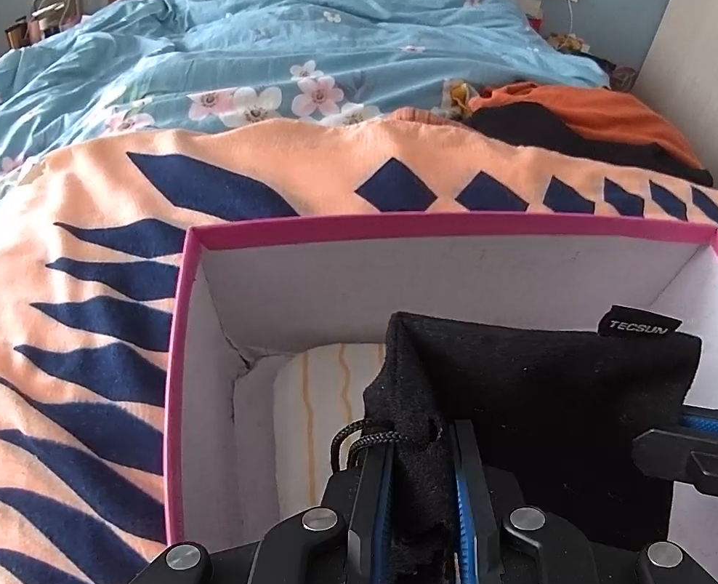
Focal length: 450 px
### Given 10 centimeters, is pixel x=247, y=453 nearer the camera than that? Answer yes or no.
No

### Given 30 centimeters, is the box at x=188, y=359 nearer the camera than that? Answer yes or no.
Yes

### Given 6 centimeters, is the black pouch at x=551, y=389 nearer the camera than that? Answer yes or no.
No

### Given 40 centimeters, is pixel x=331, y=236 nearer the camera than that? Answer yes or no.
Yes

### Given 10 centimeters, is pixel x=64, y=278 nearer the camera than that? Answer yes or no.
No

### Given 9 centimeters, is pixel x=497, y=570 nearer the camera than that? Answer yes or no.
Yes

